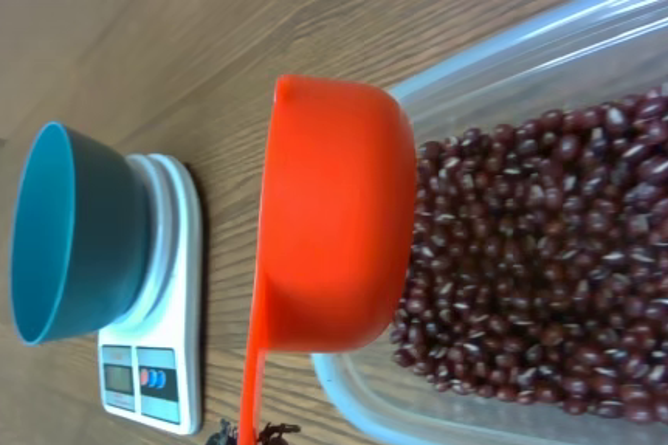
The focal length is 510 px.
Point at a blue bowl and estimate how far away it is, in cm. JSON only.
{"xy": [81, 214], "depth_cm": 31.4}
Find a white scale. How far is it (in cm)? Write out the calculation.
Pixel: (149, 341)
Endpoints: (149, 425), (151, 155)
Apparent span = sqrt((151 - 149)^2 + (425 - 155)^2) = 270 px
Actual span: about 21.0 cm
Distance = focal length * actual span / apparent span = 510 * 21.0 / 270 = 39.7 cm
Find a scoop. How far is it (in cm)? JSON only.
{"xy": [338, 179], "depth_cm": 9.2}
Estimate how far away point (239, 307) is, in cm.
34.2
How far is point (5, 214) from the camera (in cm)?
93.0
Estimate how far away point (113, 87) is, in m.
0.57
